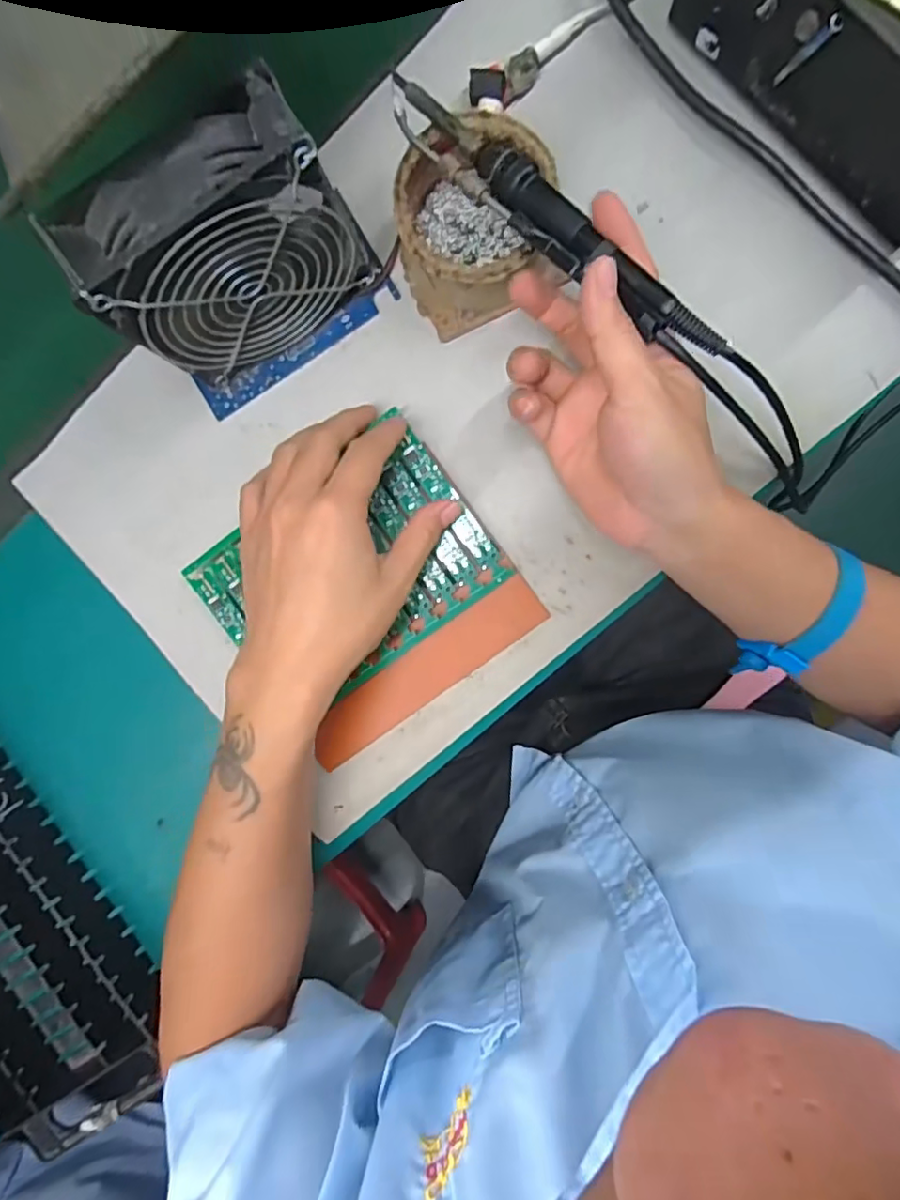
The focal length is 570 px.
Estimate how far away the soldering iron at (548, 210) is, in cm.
27.8
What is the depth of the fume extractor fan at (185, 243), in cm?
29.2
